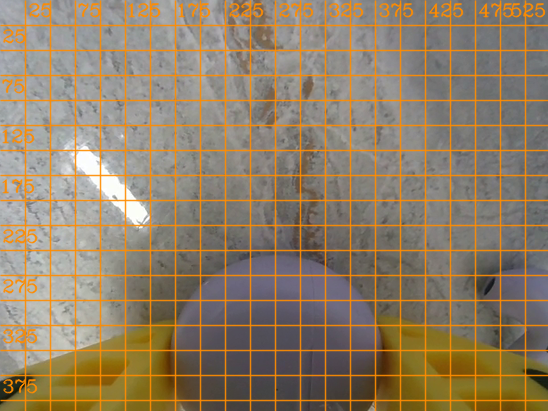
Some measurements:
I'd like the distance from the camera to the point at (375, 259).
8.9 cm
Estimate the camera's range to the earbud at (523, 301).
8.2 cm
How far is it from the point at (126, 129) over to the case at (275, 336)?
5.7 cm
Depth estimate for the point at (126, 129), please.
7.9 cm
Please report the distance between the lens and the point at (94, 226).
8.5 cm
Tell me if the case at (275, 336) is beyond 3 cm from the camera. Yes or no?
Yes
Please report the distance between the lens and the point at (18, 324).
9.2 cm
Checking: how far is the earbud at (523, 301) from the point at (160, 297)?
8.9 cm
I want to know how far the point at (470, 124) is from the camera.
8.0 cm
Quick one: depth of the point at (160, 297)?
9.1 cm
